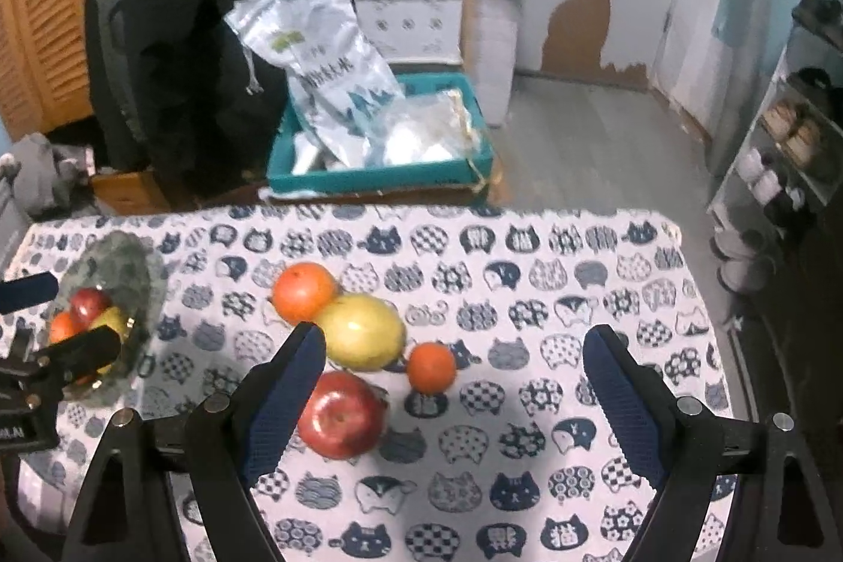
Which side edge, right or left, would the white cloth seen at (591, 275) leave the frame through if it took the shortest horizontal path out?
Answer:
right
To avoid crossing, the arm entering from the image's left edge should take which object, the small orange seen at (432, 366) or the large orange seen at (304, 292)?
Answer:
the large orange
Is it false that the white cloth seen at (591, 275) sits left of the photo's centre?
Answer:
yes
